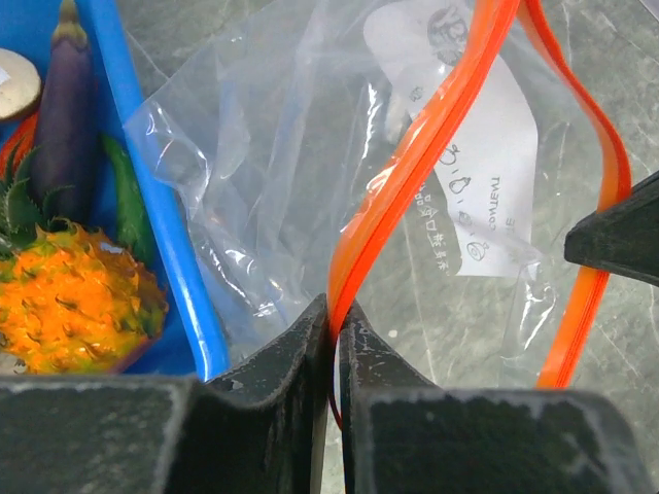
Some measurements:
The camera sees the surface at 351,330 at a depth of 107 millimeters.
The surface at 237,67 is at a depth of 452 millimeters.
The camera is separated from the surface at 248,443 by 47 millimeters.
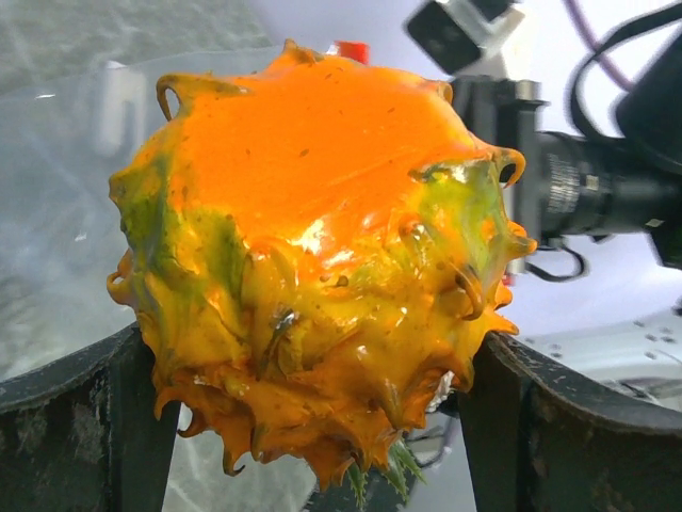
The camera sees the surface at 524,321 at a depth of 816 millimeters.
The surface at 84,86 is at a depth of 446 millimeters.
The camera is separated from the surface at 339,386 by 79 millimeters.
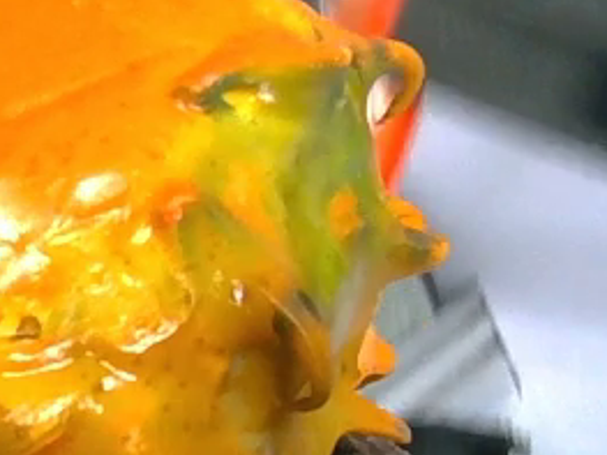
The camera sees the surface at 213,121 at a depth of 82 millimeters.
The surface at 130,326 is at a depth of 74 millimeters.
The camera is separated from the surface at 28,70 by 79 millimeters.
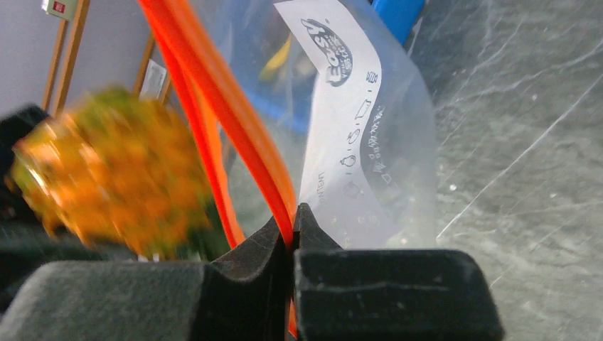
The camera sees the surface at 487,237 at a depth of 353 millimeters.
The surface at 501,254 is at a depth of 343 millimeters.
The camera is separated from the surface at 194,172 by 183 millimeters.
